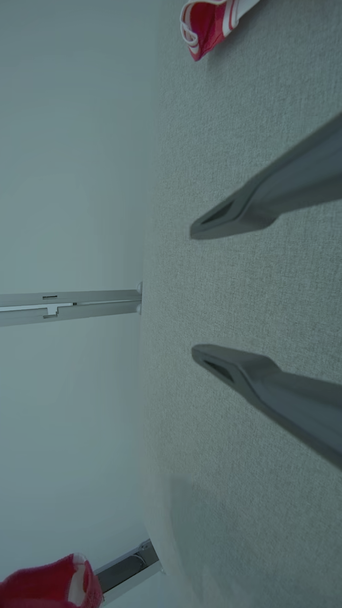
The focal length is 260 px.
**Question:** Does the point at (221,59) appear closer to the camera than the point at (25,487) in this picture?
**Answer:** Yes

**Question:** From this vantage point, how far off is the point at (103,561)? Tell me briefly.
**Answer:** Maybe 37.6 inches.

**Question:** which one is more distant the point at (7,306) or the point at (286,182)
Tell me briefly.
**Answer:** The point at (7,306), it's more distant.

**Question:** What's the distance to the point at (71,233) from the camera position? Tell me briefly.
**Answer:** That's 26.8 inches.

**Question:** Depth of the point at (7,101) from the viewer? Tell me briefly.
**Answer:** About 21.9 inches from the camera.

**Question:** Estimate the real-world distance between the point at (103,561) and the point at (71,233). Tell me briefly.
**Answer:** 46.9 inches

